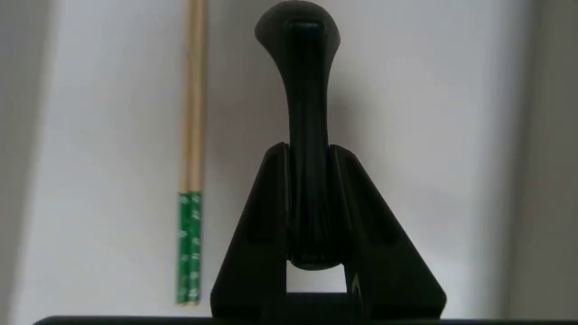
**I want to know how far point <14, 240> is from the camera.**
approximately 199mm

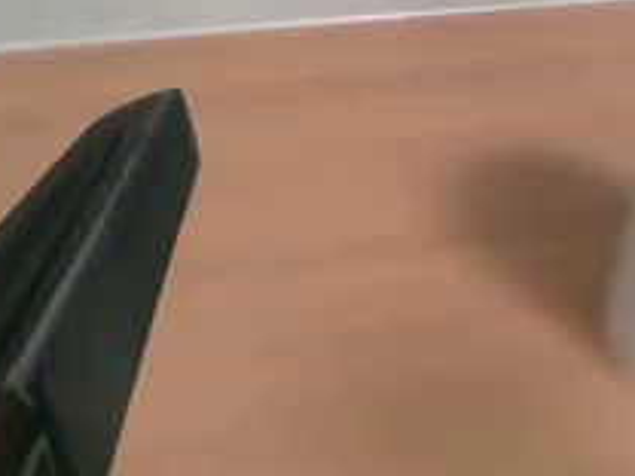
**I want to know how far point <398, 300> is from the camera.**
approximately 647mm

